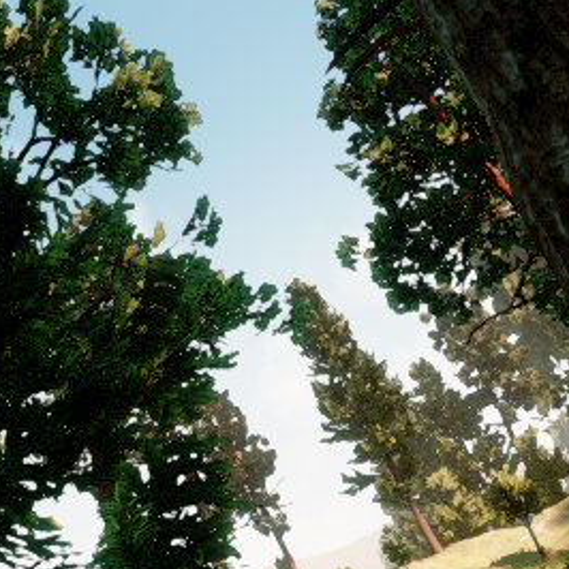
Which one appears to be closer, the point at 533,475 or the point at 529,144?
the point at 529,144

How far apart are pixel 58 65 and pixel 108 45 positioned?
249cm

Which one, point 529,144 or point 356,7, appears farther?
point 356,7

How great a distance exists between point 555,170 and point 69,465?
3576 millimetres

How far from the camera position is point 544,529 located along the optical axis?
47.0 metres

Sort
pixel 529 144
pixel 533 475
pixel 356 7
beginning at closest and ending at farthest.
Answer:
pixel 529 144 → pixel 356 7 → pixel 533 475

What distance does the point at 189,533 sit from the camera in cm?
375

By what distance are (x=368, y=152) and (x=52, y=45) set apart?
13.6m

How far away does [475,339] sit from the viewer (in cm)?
7283

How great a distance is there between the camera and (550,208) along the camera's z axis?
3925mm

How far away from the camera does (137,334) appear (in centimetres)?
476

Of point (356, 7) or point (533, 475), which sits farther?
point (533, 475)

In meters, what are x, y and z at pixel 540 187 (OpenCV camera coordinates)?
(1.27, -0.46, 3.96)

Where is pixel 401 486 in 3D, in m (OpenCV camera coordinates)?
(8.19, 15.22, 51.58)

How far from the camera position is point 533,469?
201 ft

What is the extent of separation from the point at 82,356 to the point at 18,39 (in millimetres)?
9804

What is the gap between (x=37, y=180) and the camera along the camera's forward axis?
195 inches

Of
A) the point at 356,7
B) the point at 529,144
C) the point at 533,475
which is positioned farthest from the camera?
the point at 533,475

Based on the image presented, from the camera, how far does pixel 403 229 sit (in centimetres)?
2061

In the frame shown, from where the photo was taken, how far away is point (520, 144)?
404 cm

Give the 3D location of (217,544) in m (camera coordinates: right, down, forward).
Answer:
(-0.44, 1.64, 4.13)

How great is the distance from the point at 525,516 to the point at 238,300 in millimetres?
34548

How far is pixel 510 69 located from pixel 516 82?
8 centimetres
